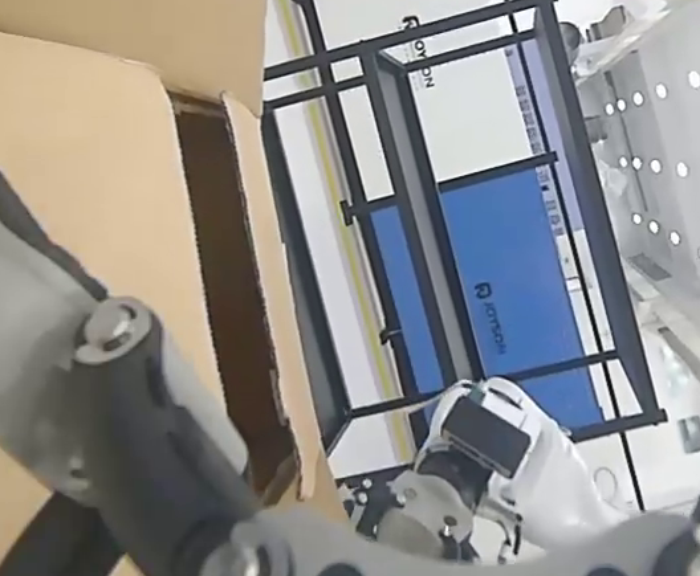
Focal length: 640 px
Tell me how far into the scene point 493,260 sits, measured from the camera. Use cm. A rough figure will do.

roughly 328 cm

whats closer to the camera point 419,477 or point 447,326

point 419,477

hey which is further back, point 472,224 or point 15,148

point 472,224

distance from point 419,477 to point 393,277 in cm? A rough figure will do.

roughly 287 cm

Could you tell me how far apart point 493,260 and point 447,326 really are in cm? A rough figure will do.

roughly 209 cm

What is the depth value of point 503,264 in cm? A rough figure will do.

roughly 327 cm

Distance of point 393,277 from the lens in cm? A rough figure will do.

roughly 343 cm

